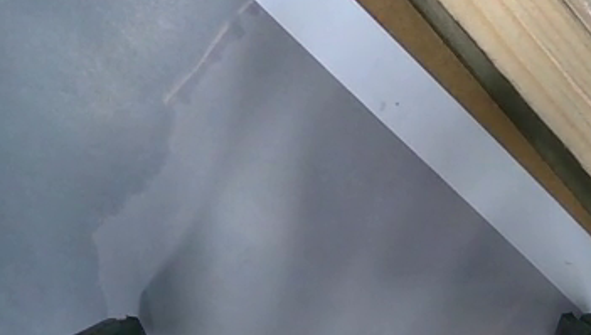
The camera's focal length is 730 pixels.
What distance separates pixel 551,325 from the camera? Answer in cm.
Looks like 14.6 cm.
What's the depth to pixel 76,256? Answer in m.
The depth is 0.157 m.
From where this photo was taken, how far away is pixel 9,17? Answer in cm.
It's 14.2 cm away.
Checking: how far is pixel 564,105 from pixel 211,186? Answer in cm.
Close to 7.0 cm.
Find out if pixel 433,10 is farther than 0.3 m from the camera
No
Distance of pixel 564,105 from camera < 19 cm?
Yes
